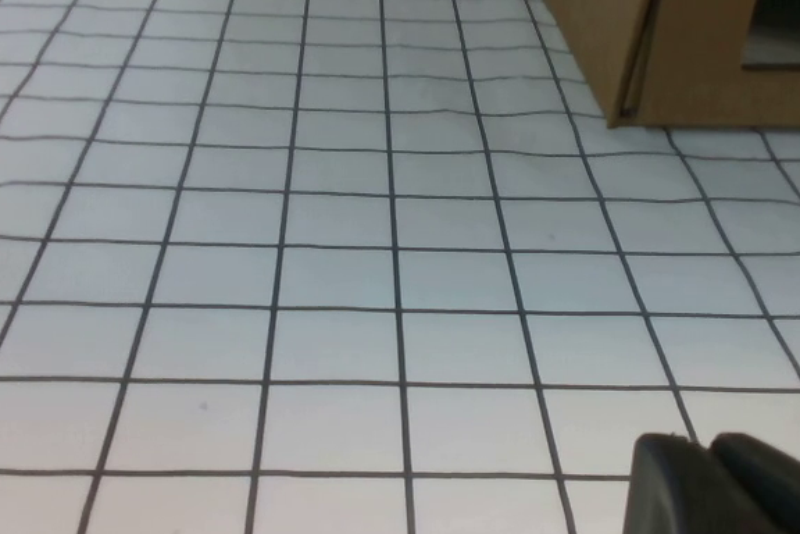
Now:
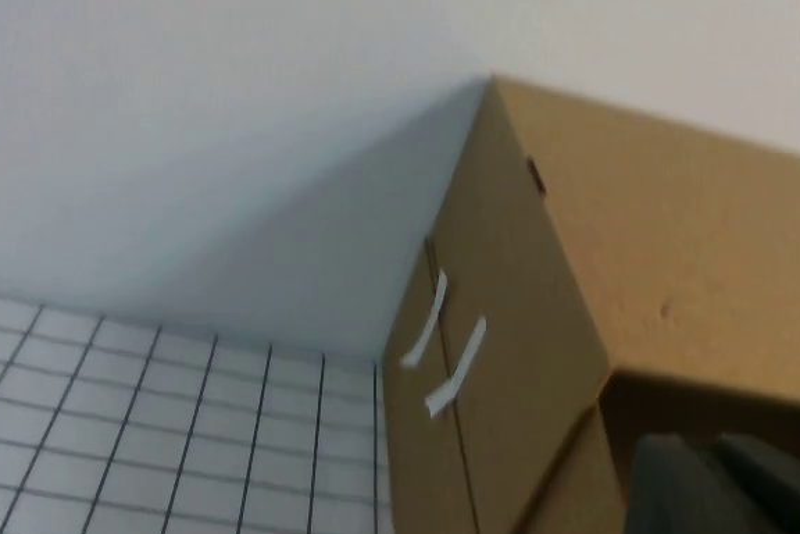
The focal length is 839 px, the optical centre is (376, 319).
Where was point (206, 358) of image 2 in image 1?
out of view
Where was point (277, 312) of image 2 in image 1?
out of view
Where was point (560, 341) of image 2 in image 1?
out of view
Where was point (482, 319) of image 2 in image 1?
out of view
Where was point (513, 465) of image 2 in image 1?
out of view
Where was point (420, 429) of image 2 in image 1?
out of view
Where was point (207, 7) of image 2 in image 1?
out of view
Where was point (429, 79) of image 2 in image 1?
out of view
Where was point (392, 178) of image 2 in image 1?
out of view
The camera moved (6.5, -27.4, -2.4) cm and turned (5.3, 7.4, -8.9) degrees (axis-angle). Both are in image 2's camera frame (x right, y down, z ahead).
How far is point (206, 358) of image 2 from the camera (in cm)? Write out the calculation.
In image 1: out of view, so can't triangulate
Estimated depth ≈ 68.3 cm
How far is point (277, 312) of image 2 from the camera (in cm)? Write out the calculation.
In image 1: out of view, so can't triangulate
Estimated depth ≈ 70.3 cm
